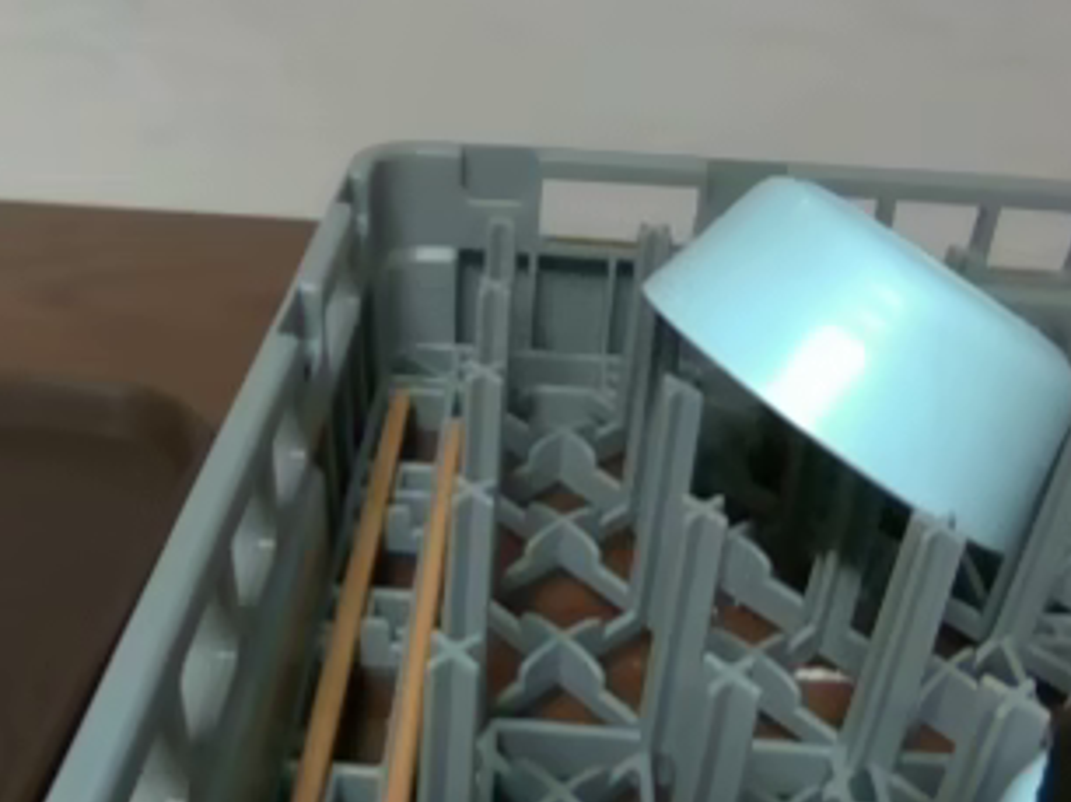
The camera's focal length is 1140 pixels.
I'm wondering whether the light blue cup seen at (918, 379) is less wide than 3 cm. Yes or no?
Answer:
no
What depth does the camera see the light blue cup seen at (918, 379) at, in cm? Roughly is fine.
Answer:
26
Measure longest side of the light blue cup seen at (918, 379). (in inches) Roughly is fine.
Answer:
4
